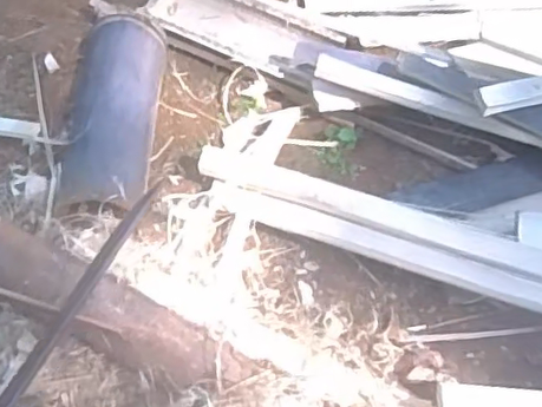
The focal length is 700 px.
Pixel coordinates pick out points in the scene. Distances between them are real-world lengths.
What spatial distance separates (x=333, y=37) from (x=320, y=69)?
0.087 metres

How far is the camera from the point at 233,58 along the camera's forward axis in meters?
0.825

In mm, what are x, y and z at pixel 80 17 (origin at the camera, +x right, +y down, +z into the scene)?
(-238, -234, 842)

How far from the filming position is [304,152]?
81.4 cm

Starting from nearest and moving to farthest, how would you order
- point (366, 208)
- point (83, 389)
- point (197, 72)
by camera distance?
point (83, 389) → point (366, 208) → point (197, 72)

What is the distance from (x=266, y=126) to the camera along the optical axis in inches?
31.80

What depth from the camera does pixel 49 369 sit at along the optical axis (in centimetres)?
65.1

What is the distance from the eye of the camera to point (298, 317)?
73.0 centimetres

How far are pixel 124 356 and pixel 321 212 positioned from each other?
9.71 inches

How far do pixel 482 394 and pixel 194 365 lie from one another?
0.260 metres

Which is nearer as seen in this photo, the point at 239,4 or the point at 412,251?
the point at 412,251

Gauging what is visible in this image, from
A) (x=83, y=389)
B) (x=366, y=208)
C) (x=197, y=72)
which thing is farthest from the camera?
(x=197, y=72)

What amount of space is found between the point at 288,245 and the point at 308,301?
0.202 ft

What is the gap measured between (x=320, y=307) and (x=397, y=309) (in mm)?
78

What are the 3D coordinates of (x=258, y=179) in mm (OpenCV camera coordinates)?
(-15, -26, 746)

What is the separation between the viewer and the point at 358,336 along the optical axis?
2.401 ft

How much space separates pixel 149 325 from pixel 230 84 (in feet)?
1.078

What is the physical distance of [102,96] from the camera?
72.0cm

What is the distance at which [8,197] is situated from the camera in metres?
0.711

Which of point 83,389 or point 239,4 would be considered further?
point 239,4

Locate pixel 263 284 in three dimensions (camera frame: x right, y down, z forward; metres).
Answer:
(-0.009, 0.082, 0.734)

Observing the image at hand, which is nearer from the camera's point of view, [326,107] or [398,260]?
[398,260]

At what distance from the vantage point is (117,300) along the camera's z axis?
2.121 ft
